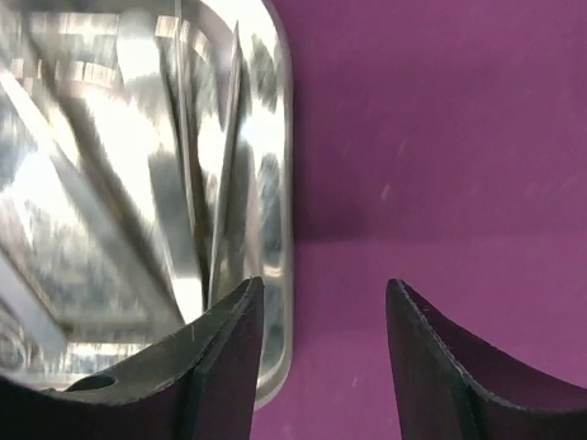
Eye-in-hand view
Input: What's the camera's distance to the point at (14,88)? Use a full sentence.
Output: The point at (14,88) lies at roughly 14.7 cm from the camera.
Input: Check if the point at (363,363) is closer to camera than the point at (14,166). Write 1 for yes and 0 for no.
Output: 0
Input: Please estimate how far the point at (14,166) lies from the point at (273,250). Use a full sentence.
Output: The point at (14,166) and the point at (273,250) sit about 8.4 cm from each other.
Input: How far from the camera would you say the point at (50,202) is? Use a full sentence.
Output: Along the camera's viewing axis, the point at (50,202) is 16.4 cm out.
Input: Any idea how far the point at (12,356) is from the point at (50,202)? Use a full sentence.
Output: The real-world distance between the point at (12,356) and the point at (50,202) is approximately 7.4 cm.
